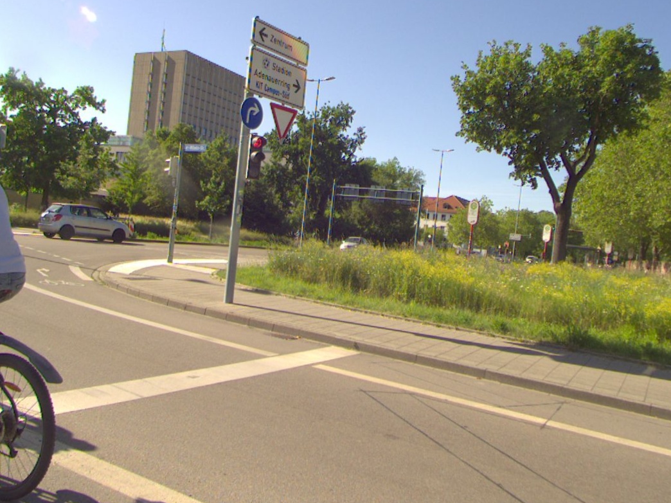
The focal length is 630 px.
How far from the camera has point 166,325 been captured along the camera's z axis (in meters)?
9.65

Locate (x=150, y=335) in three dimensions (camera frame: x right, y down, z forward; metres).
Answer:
(-2.55, 1.11, 8.60)

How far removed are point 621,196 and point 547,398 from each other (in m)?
49.5

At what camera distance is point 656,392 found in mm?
8676

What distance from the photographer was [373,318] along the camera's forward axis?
12415mm

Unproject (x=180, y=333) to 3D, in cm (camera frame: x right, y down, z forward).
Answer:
(-227, 115, 911)

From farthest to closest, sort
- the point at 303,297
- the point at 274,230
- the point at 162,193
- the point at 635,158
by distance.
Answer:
the point at 274,230
the point at 162,193
the point at 635,158
the point at 303,297

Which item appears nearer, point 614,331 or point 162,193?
point 614,331

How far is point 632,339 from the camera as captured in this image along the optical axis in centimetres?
1148

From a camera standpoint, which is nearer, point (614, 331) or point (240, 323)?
point (240, 323)

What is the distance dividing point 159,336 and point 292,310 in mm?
4004

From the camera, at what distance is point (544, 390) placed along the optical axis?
843cm

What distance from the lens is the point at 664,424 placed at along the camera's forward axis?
750cm

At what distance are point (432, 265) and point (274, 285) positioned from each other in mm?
3966

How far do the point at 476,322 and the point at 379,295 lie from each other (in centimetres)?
281

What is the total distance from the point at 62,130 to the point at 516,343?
47.4 metres

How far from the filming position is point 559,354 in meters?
10.7

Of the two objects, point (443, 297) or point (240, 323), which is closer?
point (240, 323)

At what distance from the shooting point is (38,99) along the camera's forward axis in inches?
2081

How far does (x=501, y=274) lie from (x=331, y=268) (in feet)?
16.8

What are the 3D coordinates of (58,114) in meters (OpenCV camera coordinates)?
(-24.32, -11.57, 54.26)

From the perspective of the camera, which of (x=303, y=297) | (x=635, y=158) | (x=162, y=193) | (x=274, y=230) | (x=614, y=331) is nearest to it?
(x=614, y=331)

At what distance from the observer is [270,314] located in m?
11.4
